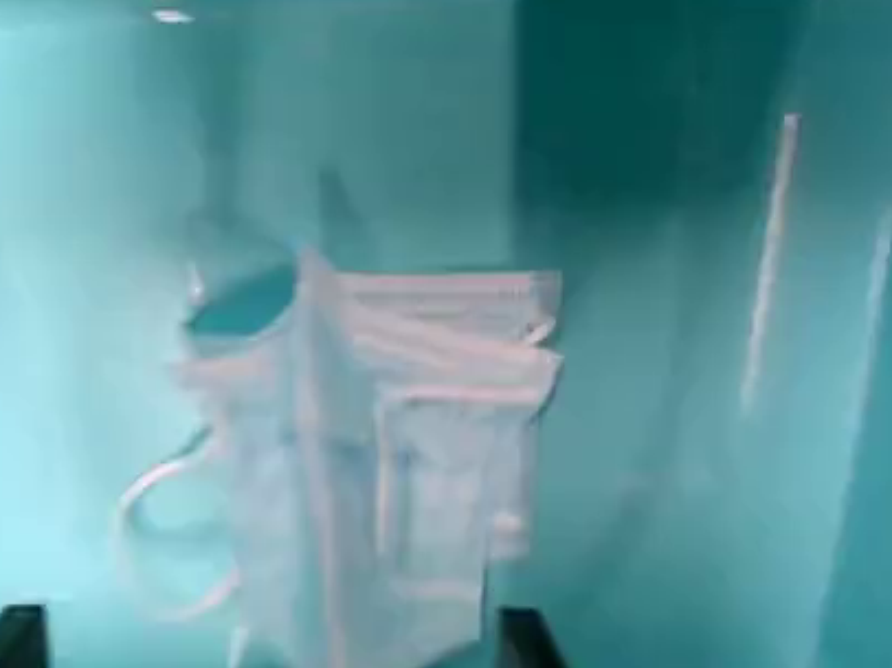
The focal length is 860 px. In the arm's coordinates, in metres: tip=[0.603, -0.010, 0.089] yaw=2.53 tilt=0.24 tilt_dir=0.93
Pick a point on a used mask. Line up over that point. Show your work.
Used mask: pixel (352, 471)
Going straight down, the gripper lands at: (298, 439)
Offset right in the picture ~ 0.015 m
Offset up in the picture ~ -0.010 m
Picture right, in the arm's axes = (cos(yaw), sin(yaw)) = (cos(2.53), sin(2.53)) = (-0.819, 0.574)
Picture up, in the arm's axes = (-sin(yaw), cos(yaw)) = (-0.574, -0.819)
Move = offset right * picture right + offset up * picture up = 0.015 * (-0.819, 0.574) + (-0.010) * (-0.574, -0.819) = (-0.007, 0.017) m
Target = tip + move = (0.603, -0.010) + (-0.007, 0.017) = (0.596, 0.007) m
Distance to move = sqrt((-0.007)**2 + 0.017**2) = 0.018 m
Already lined up (within 0.02 m)? 0.018 < 0.02, so yes
